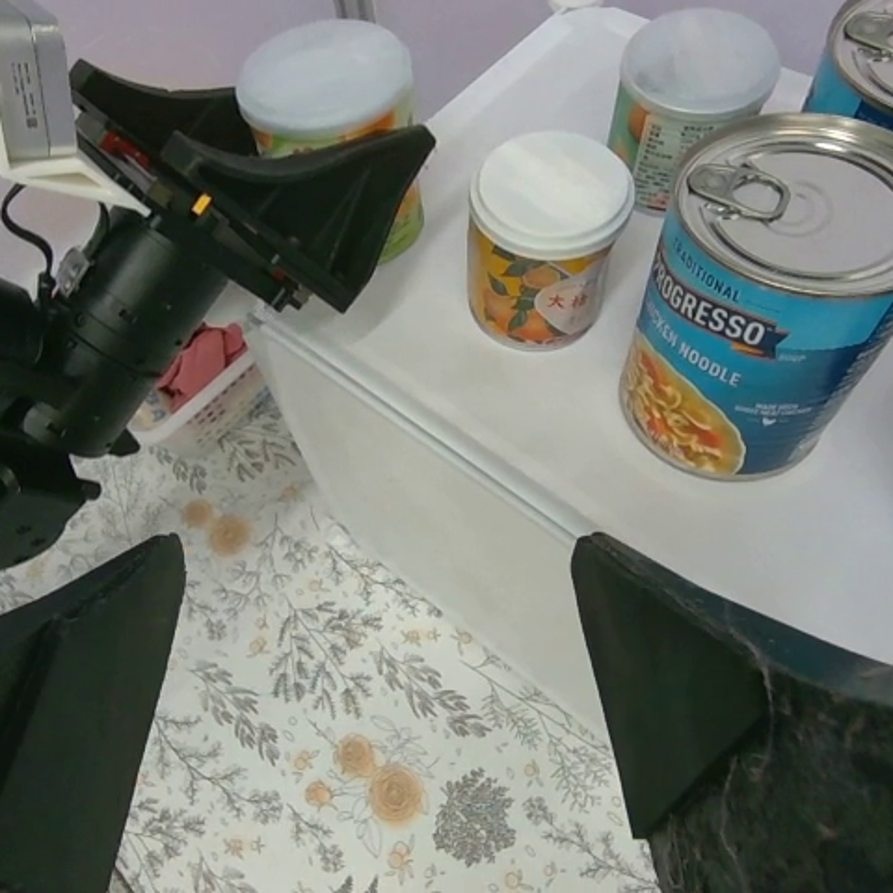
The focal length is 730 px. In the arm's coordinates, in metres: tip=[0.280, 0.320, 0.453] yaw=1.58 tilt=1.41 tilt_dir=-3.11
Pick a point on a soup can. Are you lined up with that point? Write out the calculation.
Soup can: pixel (812, 224)
Spot straight below the gripper: (478, 787)
Error right in the picture ≈ 0.129 m
Error up in the picture ≈ 0.114 m
Picture right, in the arm's axes = (cos(yaw), sin(yaw)) = (cos(1.58), sin(1.58)) = (-0.009, 1.000)
Picture up, in the arm's axes = (-sin(yaw), cos(yaw)) = (-1.000, -0.009)
Move = error right × picture right + error up × picture up = 0.129 × (-0.009, 1.000) + 0.114 × (-1.000, -0.009) = (-0.115, 0.128) m
Target = tip + move = (0.280, 0.320) + (-0.115, 0.128) = (0.165, 0.448) m
Length of the move = √((-0.115)² + 0.128²) = 0.172 m
Lined up (within 0.02 m)? 0.172 ≥ 0.02, so no
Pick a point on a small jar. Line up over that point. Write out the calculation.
Small jar: pixel (551, 194)
Spot straight below the gripper: (478, 787)
Error right in the picture ≈ 0.059 m
Error up in the picture ≈ 0.179 m
Picture right, in the arm's axes = (cos(yaw), sin(yaw)) = (cos(1.58), sin(1.58)) = (-0.009, 1.000)
Picture up, in the arm's axes = (-sin(yaw), cos(yaw)) = (-1.000, -0.009)
Move = error right × picture right + error up × picture up = 0.059 × (-0.009, 1.000) + 0.179 × (-1.000, -0.009) = (-0.180, 0.057) m
Target = tip + move = (0.280, 0.320) + (-0.180, 0.057) = (0.100, 0.377) m
Length of the move = √((-0.180)² + 0.057²) = 0.189 m
Lined up already (within 0.02 m)? 0.189 ≥ 0.02, so no
